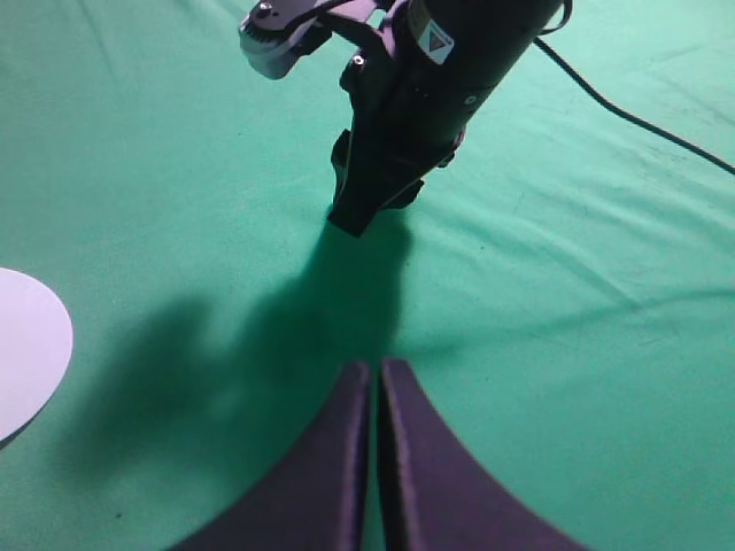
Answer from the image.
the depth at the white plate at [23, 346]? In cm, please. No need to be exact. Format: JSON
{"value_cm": 31}
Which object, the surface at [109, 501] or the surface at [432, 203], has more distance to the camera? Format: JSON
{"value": "surface at [432, 203]"}
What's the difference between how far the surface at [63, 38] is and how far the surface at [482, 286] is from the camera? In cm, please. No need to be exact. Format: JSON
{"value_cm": 13}
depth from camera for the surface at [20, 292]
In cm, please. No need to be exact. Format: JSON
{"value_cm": 33}
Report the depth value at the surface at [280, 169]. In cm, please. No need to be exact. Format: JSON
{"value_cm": 41}
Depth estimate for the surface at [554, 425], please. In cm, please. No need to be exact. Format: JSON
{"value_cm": 30}
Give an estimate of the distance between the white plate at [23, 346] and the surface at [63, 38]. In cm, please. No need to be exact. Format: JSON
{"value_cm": 30}
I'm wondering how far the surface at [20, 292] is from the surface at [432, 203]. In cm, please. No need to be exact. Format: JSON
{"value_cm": 26}
